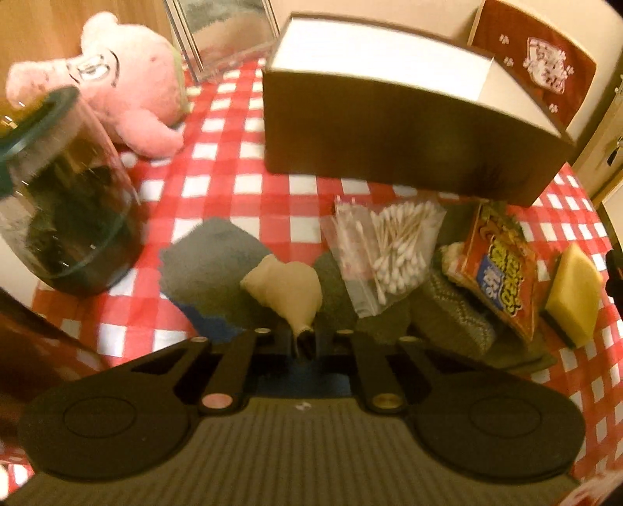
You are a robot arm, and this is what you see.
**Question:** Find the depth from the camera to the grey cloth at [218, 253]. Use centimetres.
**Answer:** 22.5 cm

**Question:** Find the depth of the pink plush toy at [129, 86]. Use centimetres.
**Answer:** 22.4 cm

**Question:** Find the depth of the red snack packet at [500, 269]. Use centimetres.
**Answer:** 20.6 cm

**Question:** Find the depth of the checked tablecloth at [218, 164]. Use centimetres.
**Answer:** 30.2 cm

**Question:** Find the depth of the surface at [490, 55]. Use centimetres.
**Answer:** 32.4 cm

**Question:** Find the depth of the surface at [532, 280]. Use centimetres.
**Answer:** 21.8 cm

